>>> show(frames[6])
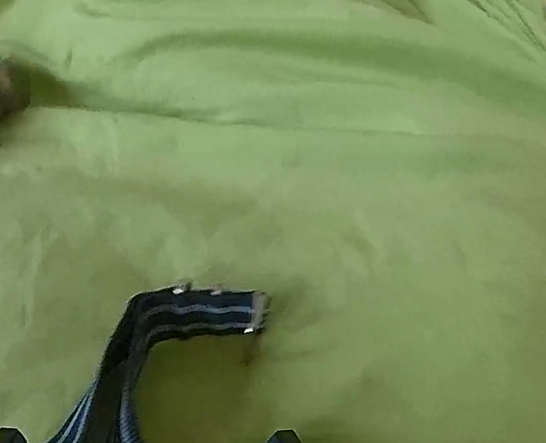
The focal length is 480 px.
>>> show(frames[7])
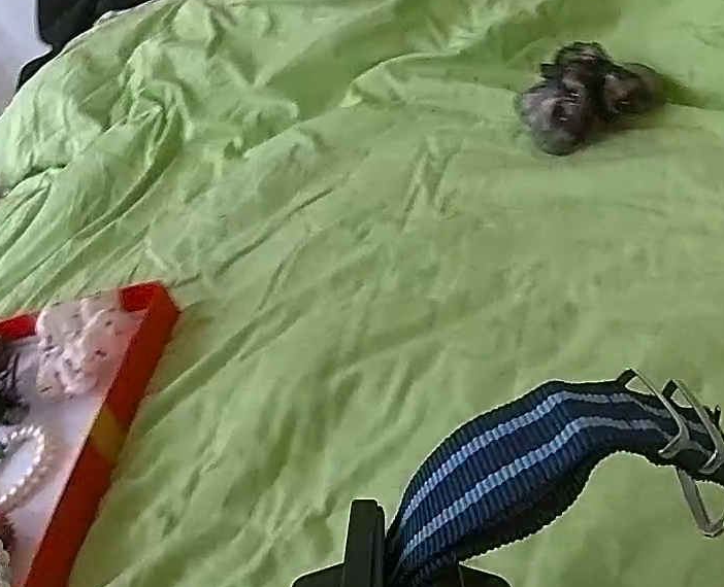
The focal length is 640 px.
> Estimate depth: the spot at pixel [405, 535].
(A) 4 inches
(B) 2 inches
(A) 4 inches
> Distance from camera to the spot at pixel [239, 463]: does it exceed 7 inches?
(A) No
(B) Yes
(B) Yes
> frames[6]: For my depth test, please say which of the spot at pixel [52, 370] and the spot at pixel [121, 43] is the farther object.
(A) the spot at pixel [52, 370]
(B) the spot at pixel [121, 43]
(B) the spot at pixel [121, 43]
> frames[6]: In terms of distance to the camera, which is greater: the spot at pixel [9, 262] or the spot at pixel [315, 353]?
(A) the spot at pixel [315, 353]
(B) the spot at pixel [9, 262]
(B) the spot at pixel [9, 262]
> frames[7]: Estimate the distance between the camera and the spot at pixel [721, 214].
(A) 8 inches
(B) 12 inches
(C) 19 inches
(B) 12 inches
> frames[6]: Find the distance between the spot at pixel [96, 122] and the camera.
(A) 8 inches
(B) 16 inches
(A) 8 inches
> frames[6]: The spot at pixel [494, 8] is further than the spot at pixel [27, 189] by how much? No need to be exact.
4 inches
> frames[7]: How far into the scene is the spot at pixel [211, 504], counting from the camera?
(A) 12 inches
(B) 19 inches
(A) 12 inches
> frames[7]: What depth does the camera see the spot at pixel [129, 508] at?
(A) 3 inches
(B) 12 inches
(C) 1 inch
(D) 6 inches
(B) 12 inches
